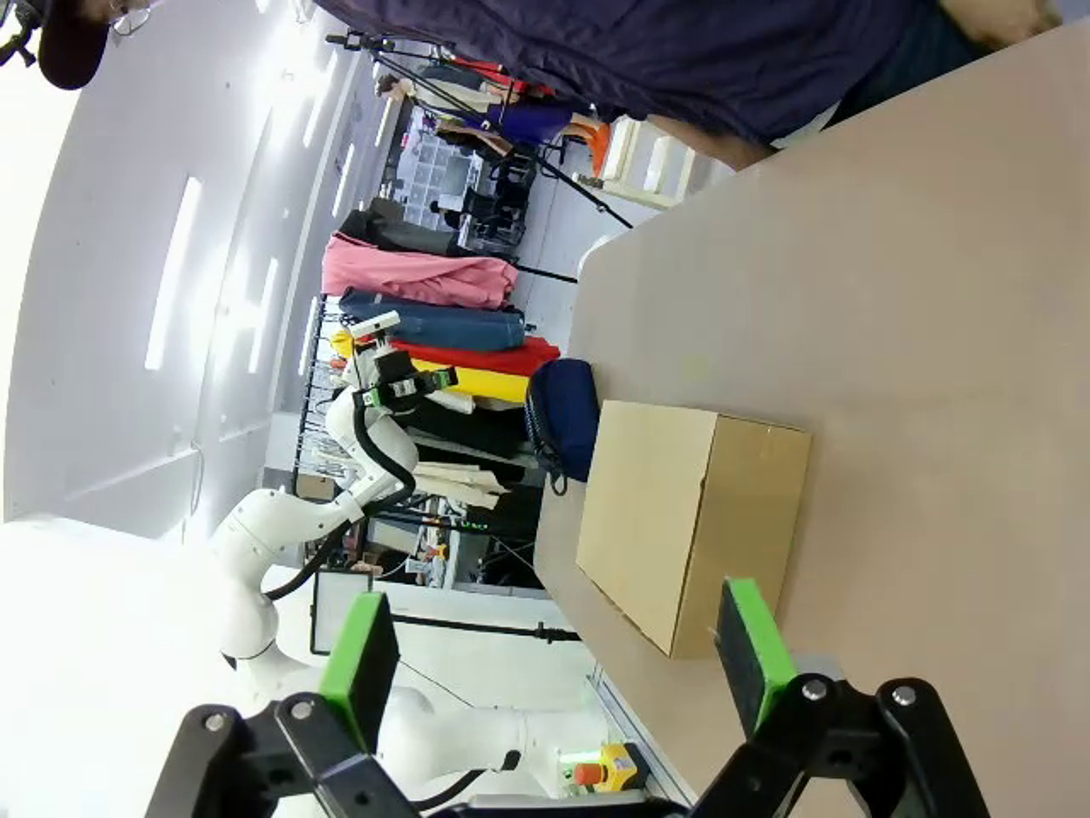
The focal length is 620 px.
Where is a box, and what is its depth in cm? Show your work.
Position in the image: (694, 489)
Edges: (662, 647), (710, 413)
Span in the image = sqrt((710 - 662)^2 + (647 - 413)^2) = 239 px
True span ≈ 17.5 cm
Depth = focal length * true span / span in the image = 620 * 17.5 / 239 = 45.4 cm
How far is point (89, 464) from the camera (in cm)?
236.2
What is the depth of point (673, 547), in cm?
44.3
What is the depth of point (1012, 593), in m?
0.240
